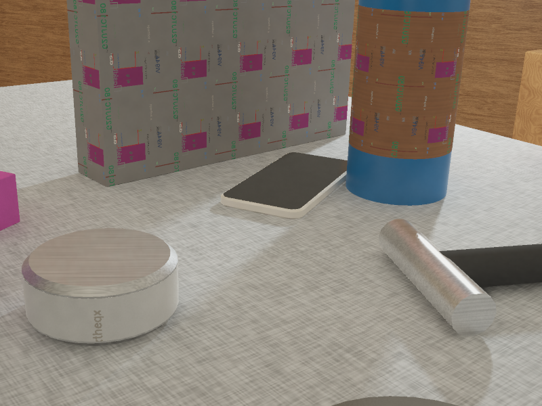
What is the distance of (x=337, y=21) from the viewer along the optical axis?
28.83 inches

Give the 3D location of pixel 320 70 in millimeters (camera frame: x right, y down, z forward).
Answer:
(52, -138, 737)

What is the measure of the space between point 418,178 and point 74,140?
364 mm

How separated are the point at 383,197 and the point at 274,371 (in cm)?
26.4

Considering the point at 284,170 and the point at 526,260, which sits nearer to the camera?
the point at 526,260

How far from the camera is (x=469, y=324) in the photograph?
391 millimetres

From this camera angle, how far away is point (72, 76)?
0.607 meters

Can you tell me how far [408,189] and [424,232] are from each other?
0.192ft

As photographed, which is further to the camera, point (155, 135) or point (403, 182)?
point (155, 135)

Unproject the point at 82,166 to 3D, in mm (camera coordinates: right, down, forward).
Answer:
(-166, -32, 629)

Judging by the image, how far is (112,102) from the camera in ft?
1.919

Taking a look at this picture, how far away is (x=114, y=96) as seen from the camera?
585mm

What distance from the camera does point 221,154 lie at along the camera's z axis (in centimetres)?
68.0

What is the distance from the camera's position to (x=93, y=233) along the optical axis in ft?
1.391

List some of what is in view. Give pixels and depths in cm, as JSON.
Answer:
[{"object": "hammer", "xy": [450, 278], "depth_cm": 40.4}, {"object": "phone", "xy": [288, 185], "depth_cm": 59.9}, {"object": "can", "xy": [100, 286], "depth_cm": 36.2}]

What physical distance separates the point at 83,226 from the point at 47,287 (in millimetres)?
164

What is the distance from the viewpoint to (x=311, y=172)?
0.635m

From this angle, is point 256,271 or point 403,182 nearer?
point 256,271
